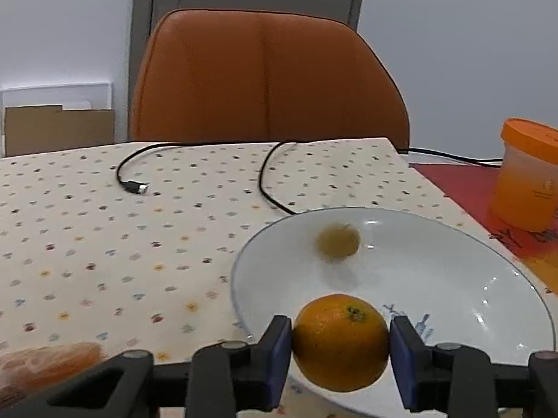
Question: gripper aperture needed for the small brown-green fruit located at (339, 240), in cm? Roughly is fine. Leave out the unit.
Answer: 3

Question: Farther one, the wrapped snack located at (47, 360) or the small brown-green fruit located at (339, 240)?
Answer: small brown-green fruit

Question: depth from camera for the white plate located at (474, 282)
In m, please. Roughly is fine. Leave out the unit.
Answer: 0.33

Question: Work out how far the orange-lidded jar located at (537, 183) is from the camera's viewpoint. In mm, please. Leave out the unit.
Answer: 450

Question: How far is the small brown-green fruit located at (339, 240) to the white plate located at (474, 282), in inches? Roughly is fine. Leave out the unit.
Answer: 4

